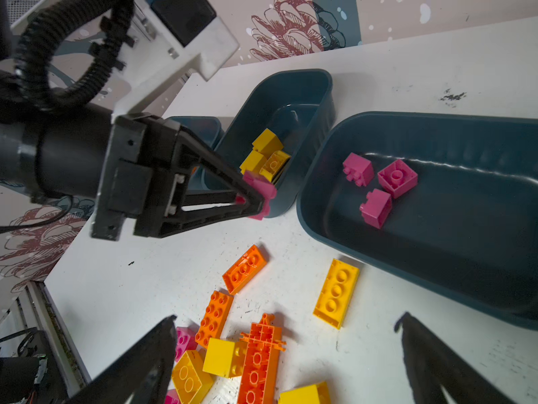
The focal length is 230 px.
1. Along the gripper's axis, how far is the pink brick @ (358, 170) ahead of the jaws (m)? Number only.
0.209
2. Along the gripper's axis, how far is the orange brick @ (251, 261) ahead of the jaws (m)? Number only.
0.192
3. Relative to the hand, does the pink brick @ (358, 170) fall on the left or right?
right
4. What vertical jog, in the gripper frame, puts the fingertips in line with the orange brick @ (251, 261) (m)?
0.136 down
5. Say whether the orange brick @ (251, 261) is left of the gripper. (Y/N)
Y
